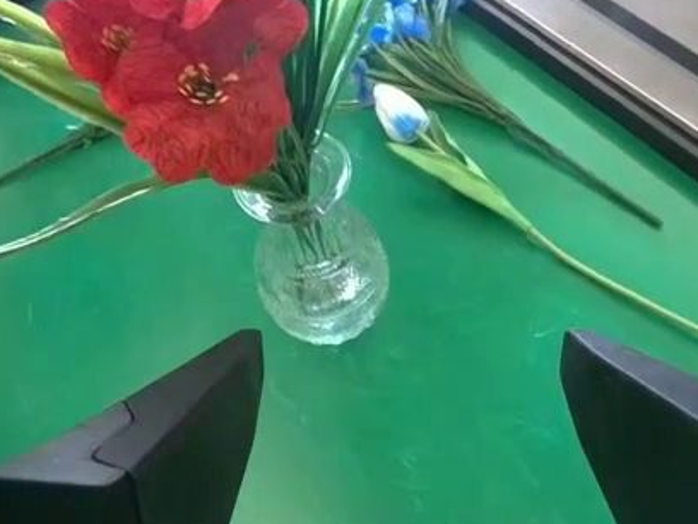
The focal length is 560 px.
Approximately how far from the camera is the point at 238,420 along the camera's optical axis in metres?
0.092

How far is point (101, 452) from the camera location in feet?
0.206

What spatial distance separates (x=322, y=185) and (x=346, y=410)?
0.146m

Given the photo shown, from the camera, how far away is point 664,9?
64.97 inches

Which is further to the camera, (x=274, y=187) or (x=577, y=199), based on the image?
(x=577, y=199)

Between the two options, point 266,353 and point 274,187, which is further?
point 266,353

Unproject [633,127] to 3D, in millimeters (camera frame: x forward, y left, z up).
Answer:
(393, -207, 97)

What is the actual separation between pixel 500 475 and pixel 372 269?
0.424 feet

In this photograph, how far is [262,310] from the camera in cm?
35.7

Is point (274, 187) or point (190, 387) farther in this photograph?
point (274, 187)

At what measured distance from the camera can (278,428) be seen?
318 mm

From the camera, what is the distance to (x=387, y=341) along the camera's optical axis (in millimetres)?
337

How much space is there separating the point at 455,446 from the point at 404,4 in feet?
1.108

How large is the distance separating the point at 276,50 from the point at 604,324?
27.9 centimetres

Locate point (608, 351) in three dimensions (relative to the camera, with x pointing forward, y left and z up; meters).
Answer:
(0.090, -0.043, -0.015)

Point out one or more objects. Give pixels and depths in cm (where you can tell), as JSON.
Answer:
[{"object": "clear glass vase", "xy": [320, 266]}, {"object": "white-and-blue tipped bud", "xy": [402, 117], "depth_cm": 39.0}]

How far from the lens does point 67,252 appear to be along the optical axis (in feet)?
1.303

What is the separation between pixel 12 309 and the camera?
14.90 inches
